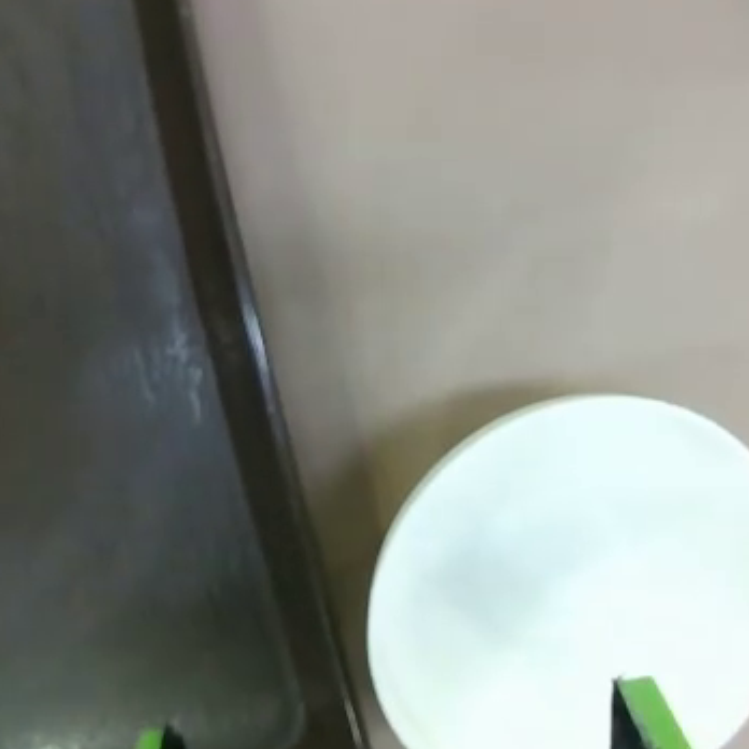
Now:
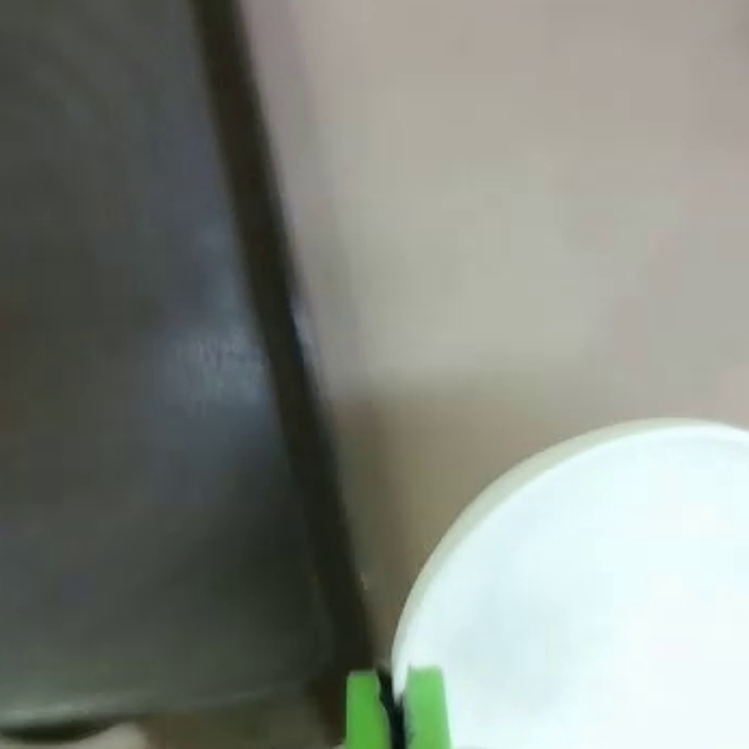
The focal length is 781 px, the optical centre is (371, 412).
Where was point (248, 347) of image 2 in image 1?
[189, 349]
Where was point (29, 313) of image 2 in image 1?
out of view
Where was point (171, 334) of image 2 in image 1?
[95, 336]
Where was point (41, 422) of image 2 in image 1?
out of view
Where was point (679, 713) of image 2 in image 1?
out of view
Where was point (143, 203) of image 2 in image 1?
[59, 177]
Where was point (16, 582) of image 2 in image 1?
out of view
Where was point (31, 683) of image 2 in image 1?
out of view
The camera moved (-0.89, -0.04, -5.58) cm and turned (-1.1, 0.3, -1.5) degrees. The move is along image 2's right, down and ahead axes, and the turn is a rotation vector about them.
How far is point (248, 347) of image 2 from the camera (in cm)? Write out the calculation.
In image 1: (189, 349)
Lens distortion: small
Corrected for the turn = (189, 349) rotated by (1.1, -0.3, 1.5) degrees = (186, 329)
Shift in x = 186 - 248 = -62 px
Pixels from centre = 186 - 371 = -185 px
Depth = (focal length × move right - pixels from centre × move ahead) / shift = (781 × (-0.89) - (-185) × (-5.58)) / (-62) = (-695.09 - 1032.3) / (-62) = -1727.39 / (-62) = 27.9 cm
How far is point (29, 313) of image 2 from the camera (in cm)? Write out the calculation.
In image 1: out of view, so can't triangulate
Depth ≈ 26.3 cm
